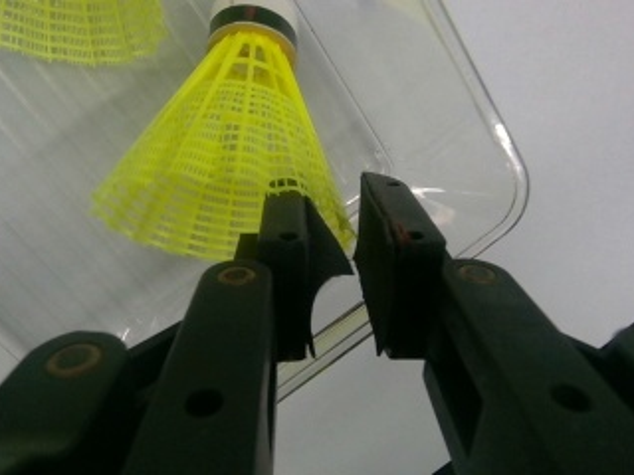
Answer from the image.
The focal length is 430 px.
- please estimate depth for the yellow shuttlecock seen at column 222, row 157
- 0.110 m
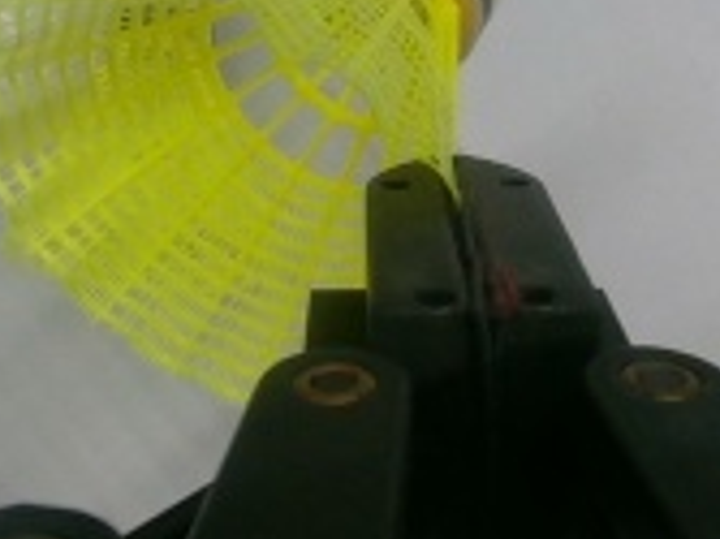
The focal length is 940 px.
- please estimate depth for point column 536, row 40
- 0.265 m
